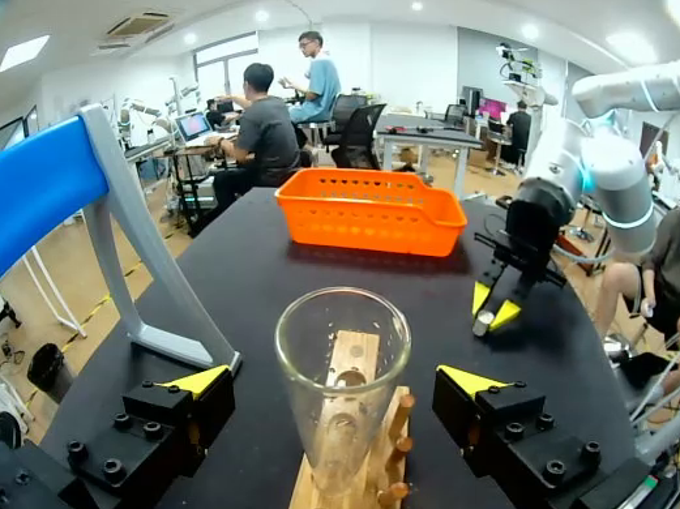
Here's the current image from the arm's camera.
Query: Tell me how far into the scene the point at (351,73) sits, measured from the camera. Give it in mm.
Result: 4183 mm
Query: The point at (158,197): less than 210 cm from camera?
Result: no
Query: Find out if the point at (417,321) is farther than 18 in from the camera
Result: no
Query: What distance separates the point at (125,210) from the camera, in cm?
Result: 15 cm
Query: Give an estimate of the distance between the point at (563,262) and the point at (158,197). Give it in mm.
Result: 4439 mm
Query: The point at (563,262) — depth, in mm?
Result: 1730 mm
